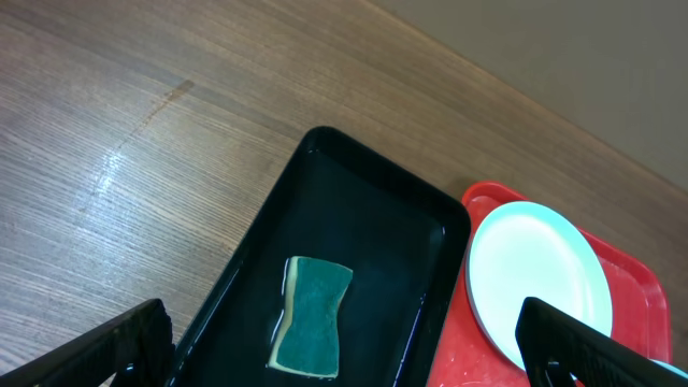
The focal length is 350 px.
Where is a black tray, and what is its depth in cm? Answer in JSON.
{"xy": [352, 214], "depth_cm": 35.0}
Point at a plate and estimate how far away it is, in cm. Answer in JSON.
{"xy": [531, 257], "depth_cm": 39.9}
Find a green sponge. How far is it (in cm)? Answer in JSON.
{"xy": [304, 355], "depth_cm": 22.4}
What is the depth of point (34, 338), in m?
0.246
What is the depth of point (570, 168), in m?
0.478
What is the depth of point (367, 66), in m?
0.431
